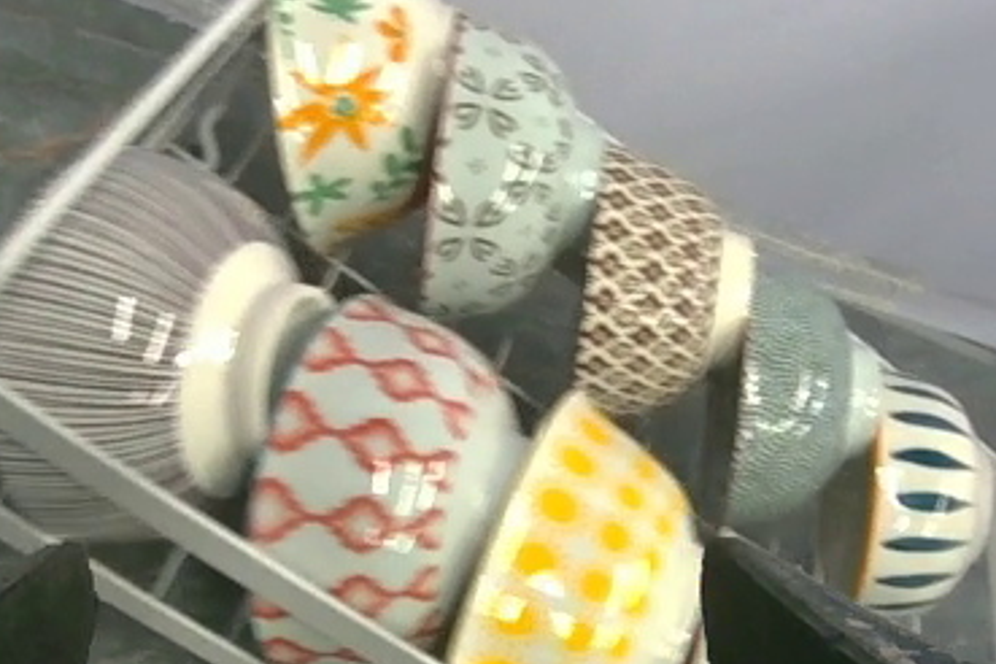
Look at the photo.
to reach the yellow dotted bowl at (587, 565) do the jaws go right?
yes
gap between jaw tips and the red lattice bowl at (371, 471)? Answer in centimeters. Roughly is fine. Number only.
12
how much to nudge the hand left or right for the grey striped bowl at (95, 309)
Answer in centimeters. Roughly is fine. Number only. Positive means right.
-7
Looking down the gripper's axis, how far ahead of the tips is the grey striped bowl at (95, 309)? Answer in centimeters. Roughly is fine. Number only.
10
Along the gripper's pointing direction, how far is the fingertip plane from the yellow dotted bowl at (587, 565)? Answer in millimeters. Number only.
68
